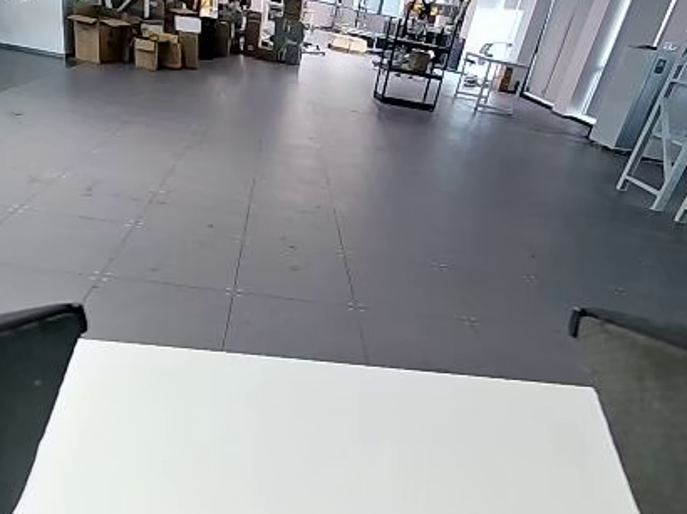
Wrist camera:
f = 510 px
point 253,278 depth value: 169 cm
point 263,431 depth value: 41 cm
point 272,392 depth value: 45 cm
point 446,466 depth value: 41 cm
point 525,392 depth value: 52 cm
